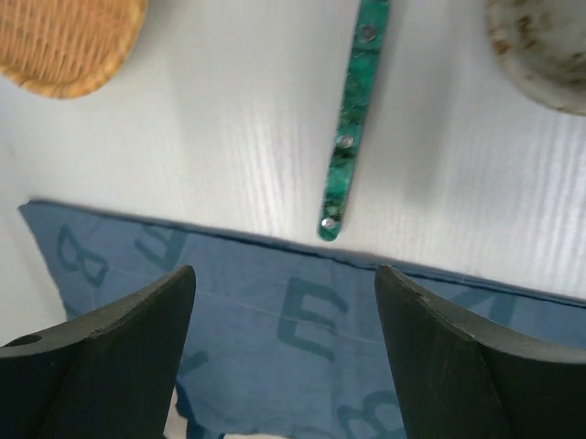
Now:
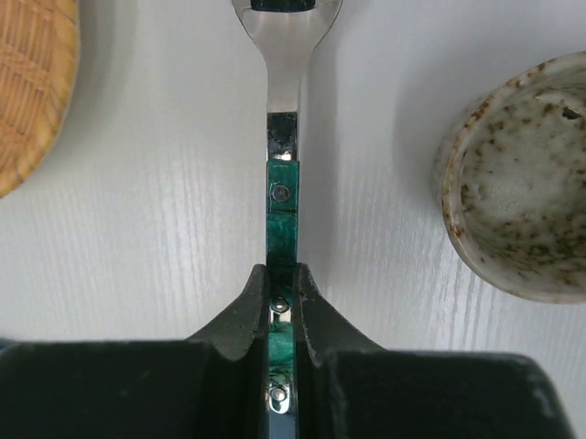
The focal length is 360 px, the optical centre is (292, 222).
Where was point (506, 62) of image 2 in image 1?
out of view
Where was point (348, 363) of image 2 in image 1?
on the gripper
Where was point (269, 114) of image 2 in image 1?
out of view
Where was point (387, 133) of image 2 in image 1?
out of view
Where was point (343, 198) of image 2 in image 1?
[397, 53]
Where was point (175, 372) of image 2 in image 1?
on the gripper
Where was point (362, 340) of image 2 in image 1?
on the gripper
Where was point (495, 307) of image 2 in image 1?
[560, 157]
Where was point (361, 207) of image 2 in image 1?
[414, 60]
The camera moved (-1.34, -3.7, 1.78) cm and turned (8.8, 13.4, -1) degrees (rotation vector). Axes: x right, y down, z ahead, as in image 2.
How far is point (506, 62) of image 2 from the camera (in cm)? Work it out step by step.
Match in image 1: out of view, so can't triangulate
Estimated depth ≈ 12.7 cm
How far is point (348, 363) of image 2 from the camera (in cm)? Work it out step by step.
Match in image 1: it moves with the camera, so can't triangulate
Estimated depth ≈ 3.3 cm
